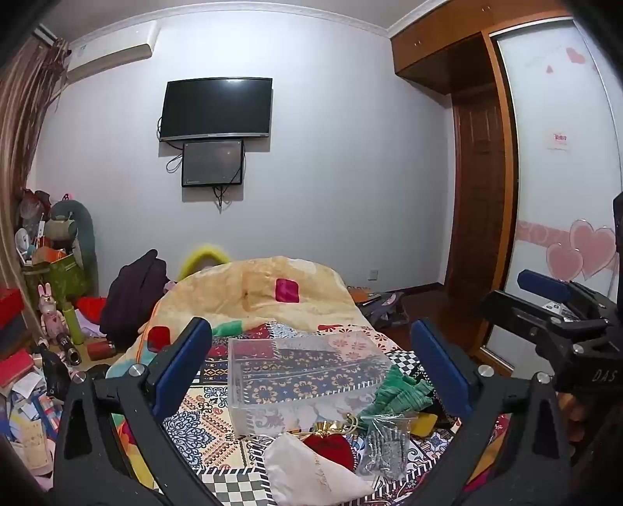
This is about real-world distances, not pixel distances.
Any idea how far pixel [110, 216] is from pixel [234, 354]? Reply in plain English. Roughly 156 centimetres.
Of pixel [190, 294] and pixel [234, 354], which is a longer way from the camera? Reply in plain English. Looks like pixel [190, 294].
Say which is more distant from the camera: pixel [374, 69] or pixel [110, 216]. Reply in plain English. pixel [374, 69]
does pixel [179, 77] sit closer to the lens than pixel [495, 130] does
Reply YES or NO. YES
